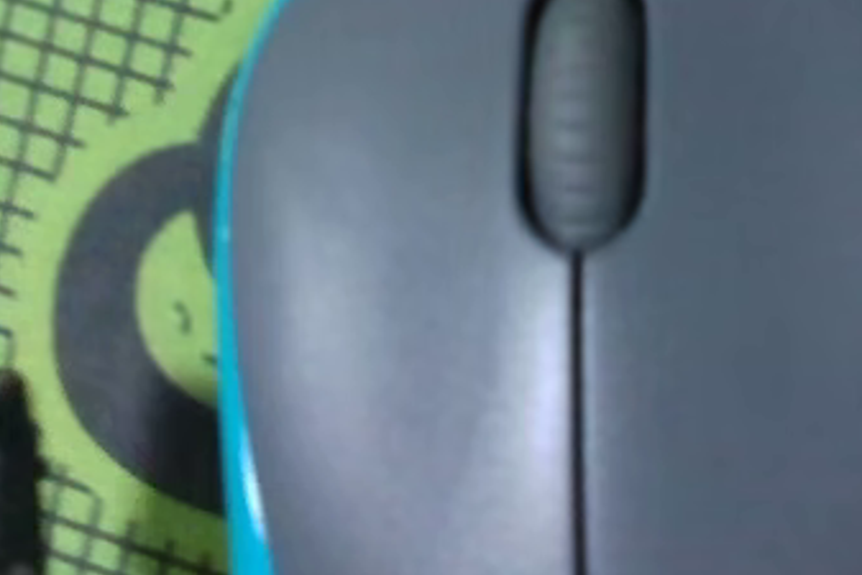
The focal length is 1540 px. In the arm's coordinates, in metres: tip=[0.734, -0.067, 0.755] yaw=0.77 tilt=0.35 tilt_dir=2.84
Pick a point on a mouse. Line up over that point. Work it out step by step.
Mouse: pixel (630, 233)
Going straight down, the gripper lands at: (576, 479)
Offset right in the picture ≈ 0.005 m
Offset up in the picture ≈ 0.023 m
Picture right, in the arm's axes = (cos(yaw), sin(yaw)) = (cos(0.77), sin(0.77)) = (0.718, 0.696)
Picture up, in the arm's axes = (-sin(yaw), cos(yaw)) = (-0.696, 0.718)
Move = offset right * picture right + offset up * picture up = 0.005 * (0.718, 0.696) + 0.023 * (-0.696, 0.718) = (-0.012, 0.020) m
New position = tip + move = (0.734, -0.067) + (-0.012, 0.020) = (0.722, -0.047) m
Distance to move = sqrt((-0.012)^2 + 0.020^2) = 0.023 m
Lined up already (within 0.02 m)? 0.023 >= 0.02, so no
